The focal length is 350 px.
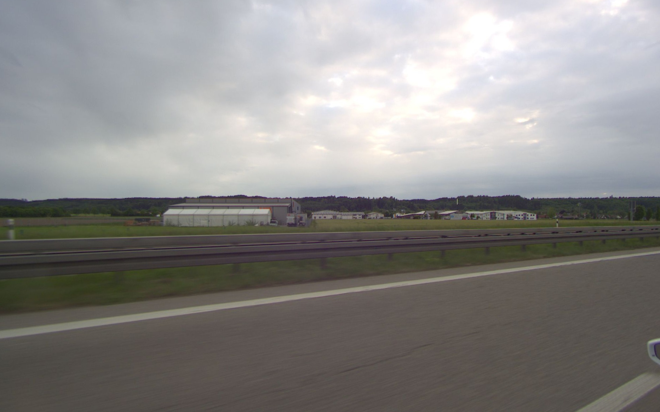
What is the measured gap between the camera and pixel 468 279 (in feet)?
24.5

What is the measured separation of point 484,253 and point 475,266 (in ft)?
6.08

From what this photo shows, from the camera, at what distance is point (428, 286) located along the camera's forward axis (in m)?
6.73

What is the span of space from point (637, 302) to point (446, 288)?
3.03 meters

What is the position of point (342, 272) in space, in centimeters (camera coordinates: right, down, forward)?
(27, 142, 768)

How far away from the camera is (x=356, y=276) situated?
7.48 metres

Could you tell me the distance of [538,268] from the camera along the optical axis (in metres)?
9.11

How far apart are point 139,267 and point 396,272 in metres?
5.20

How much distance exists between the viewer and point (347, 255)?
7.91m

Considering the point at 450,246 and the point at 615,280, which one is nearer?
the point at 615,280

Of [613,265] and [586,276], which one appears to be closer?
[586,276]

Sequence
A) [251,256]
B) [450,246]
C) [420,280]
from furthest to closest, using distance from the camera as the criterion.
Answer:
[450,246], [420,280], [251,256]

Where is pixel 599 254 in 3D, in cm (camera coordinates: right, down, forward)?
(964, 166, 1247)

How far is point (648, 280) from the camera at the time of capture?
7.69 m

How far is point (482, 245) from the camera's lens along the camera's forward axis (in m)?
10.4

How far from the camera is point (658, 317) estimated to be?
4950 millimetres

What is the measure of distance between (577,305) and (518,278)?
2.07 metres

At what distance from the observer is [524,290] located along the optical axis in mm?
6556

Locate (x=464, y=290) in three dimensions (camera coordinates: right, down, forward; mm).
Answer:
(2452, 1499, 6375)

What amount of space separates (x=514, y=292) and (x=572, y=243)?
10.7m

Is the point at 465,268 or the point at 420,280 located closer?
the point at 420,280

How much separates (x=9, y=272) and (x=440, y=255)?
29.9 ft

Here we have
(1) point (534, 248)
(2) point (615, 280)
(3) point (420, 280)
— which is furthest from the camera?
(1) point (534, 248)
